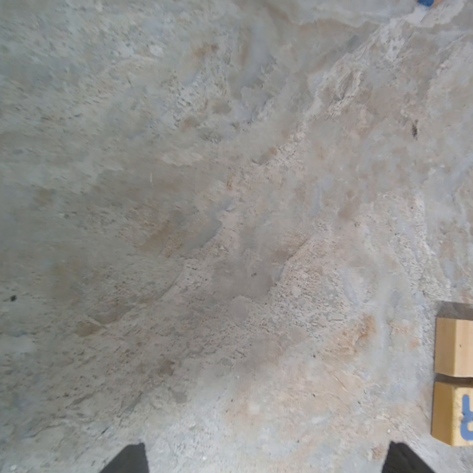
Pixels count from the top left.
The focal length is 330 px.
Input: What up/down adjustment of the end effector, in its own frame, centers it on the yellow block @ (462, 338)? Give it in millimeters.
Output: down by 26 mm
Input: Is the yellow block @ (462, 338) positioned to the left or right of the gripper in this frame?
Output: right
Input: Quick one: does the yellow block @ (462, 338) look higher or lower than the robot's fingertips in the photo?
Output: higher
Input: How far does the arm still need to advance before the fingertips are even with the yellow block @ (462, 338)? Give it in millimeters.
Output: 86 mm
